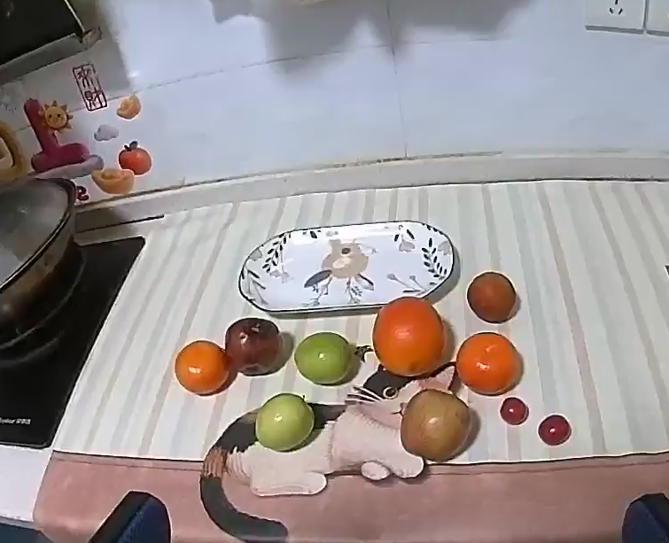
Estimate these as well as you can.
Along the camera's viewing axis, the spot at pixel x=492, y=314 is 59.0 cm out.
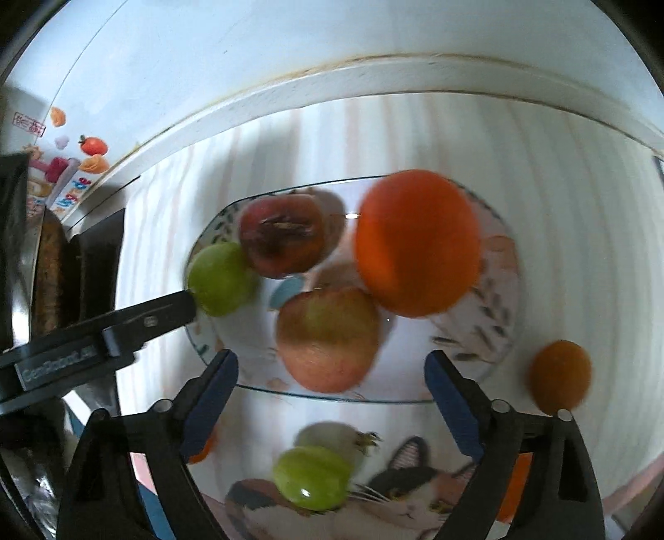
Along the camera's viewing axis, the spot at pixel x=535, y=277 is 15.5 cm out.
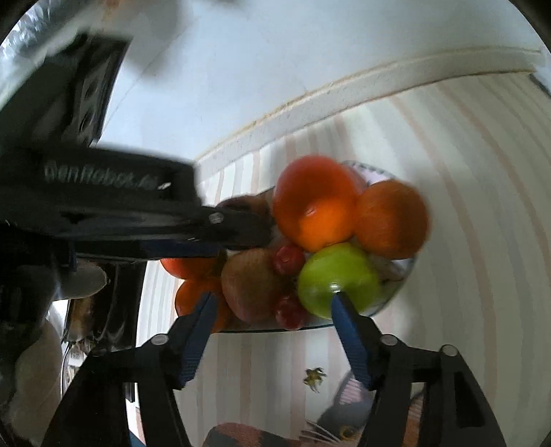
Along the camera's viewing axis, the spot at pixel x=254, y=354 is 20.4 cm out.
